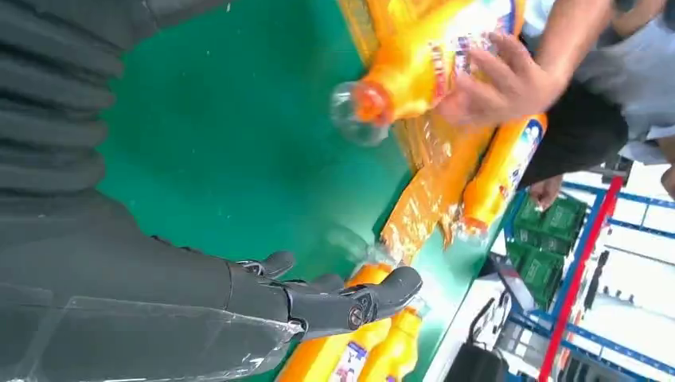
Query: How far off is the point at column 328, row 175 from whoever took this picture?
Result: approx. 0.356 m
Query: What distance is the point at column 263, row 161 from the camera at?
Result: approx. 0.291 m
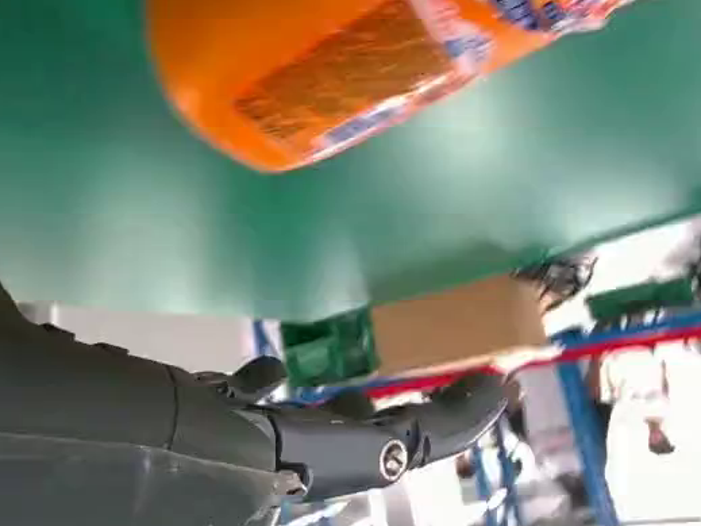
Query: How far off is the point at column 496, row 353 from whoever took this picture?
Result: approx. 0.788 m
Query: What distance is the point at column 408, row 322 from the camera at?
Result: approx. 0.842 m
